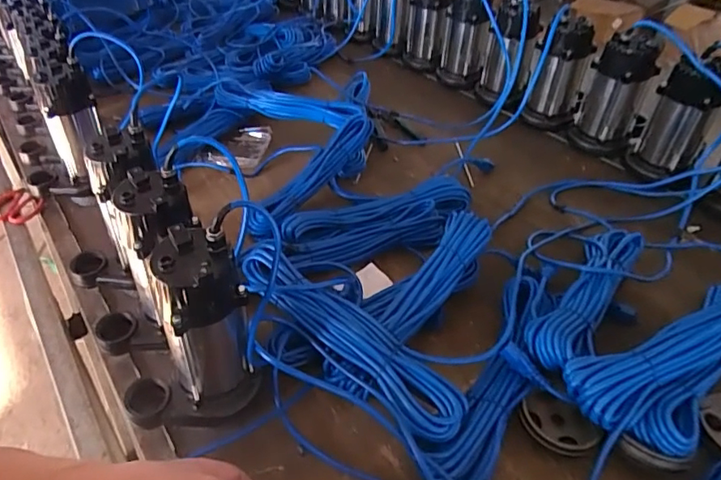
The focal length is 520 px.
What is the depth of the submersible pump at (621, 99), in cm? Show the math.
Edge pixels: (645, 27), (587, 152)
True size ≈ 28.5 cm
Size in pixels = √((645 − 587)² + (152 − 27)²) = 138 px
Depth = focal length × true size / size in pixels = 520 × 28.5 / 138 = 107.4 cm
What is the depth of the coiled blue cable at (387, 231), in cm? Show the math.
Edge pixels: (283, 248), (470, 199)
True size ≈ 34.0 cm
Size in pixels = √((470 − 283)² + (248 − 199)²) = 193 px
Depth = focal length × true size / size in pixels = 520 × 34.0 / 193 = 91.6 cm
